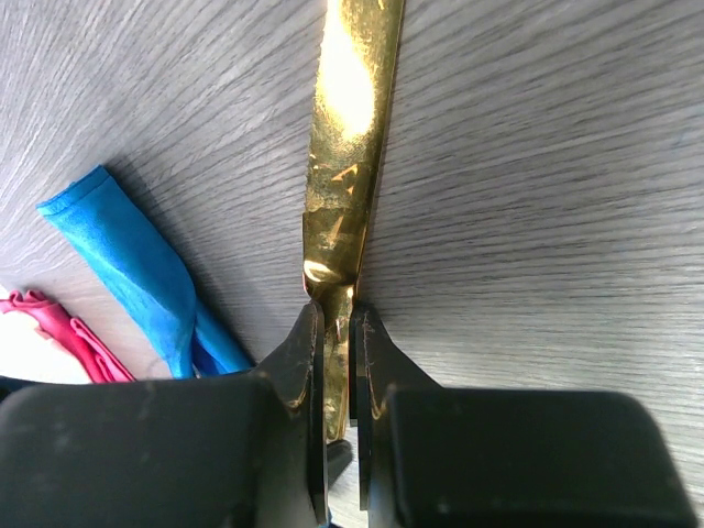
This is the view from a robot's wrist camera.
Query: What is the Euclidean distance between the spot at (x=40, y=28) and the spot at (x=525, y=317), in cm? Return JSON.
Result: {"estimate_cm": 20.6}
Query: Could you estimate how far the spot at (x=163, y=97) is from the camera, in cm? Return JSON.
Result: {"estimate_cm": 14.7}
Query: Depth to the spot at (x=513, y=304), please. Report lengths in cm. Return JSON.
Result: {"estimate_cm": 11.2}
Query: distance from the spot at (x=513, y=304) to the spot at (x=309, y=436), in cm? Return JSON.
Result: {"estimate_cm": 6.3}
Query: I wonder if the spot at (x=40, y=28) is further away from the camera than the spot at (x=525, y=317). Return JSON.
Result: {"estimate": true}
Query: Depth reading at the spot at (x=675, y=285), in cm? Return JSON.
Result: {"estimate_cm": 8.6}
Query: Checking: how far is the spot at (x=609, y=132) from the spot at (x=675, y=285), in cm? Return JSON.
Result: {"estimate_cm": 3.5}
